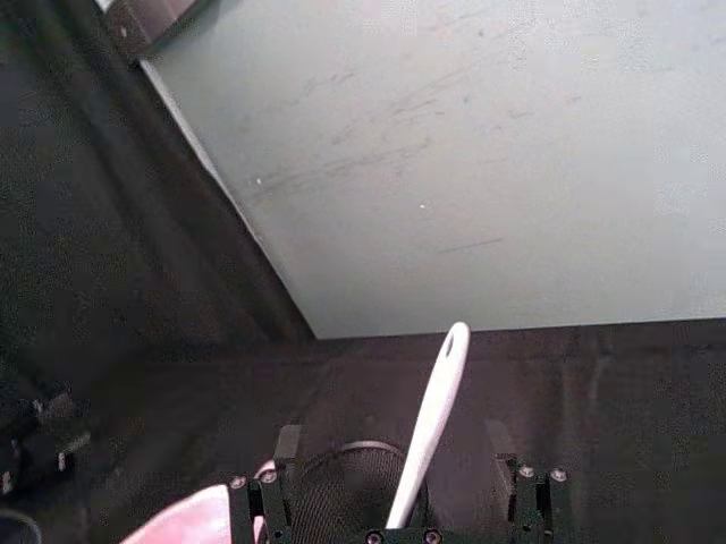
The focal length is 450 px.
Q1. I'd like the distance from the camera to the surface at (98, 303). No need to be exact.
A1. Estimated at 87 centimetres.

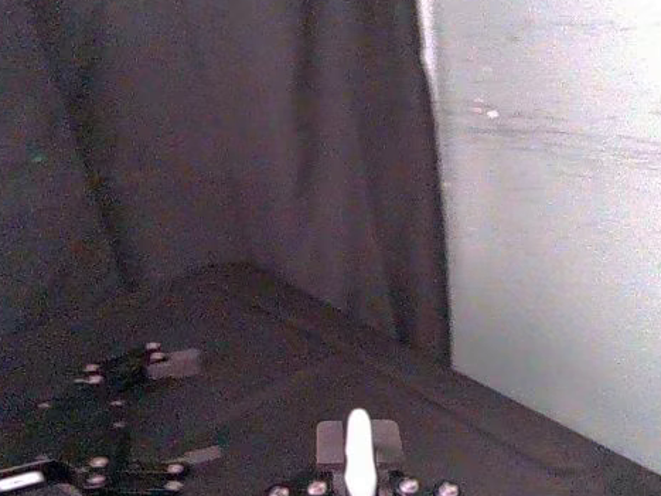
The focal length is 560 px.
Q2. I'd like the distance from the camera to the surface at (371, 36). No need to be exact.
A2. Estimated at 78 centimetres.

